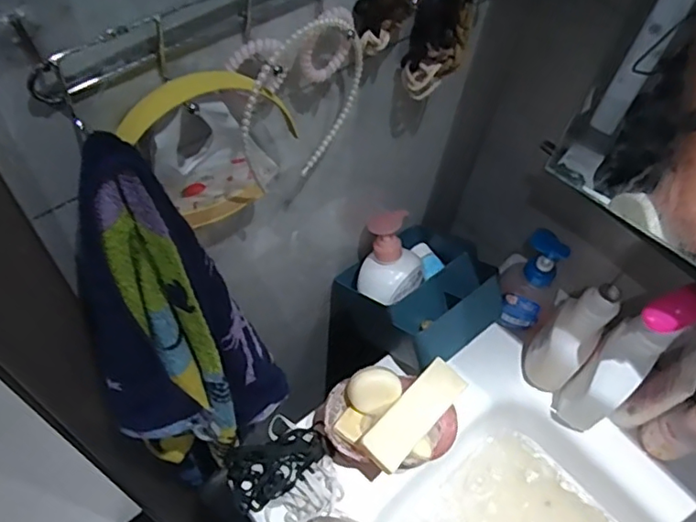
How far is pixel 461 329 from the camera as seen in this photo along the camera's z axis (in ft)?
2.381

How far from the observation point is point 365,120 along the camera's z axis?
555mm

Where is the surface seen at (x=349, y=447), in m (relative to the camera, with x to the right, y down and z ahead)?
(0.001, 0.212, 0.648)

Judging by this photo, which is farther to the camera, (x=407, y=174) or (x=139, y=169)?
(x=407, y=174)

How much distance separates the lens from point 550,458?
0.766m

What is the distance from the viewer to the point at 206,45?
36.7cm

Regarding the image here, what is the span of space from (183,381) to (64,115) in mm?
245

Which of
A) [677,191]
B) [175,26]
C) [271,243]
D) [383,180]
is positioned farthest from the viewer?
[677,191]

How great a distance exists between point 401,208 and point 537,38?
0.827 ft

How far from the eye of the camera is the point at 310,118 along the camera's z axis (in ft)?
1.619

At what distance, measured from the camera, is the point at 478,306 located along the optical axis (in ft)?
2.380

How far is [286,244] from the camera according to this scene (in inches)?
24.45

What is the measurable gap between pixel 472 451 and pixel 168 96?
618 mm

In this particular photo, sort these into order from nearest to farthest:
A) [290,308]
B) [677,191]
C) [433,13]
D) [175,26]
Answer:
[175,26], [433,13], [290,308], [677,191]

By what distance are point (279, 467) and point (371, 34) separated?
1.526ft

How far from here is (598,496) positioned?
744 mm

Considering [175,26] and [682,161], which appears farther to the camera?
[682,161]

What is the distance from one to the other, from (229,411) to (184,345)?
0.465 ft

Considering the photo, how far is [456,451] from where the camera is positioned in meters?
0.768

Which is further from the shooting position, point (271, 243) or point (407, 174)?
point (407, 174)

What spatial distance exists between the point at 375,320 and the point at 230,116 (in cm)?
55.8

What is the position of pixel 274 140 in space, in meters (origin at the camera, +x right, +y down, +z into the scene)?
(-0.062, -0.102, 0.480)

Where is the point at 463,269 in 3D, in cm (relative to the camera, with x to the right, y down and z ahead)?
(14.5, 1.1, 72.1)
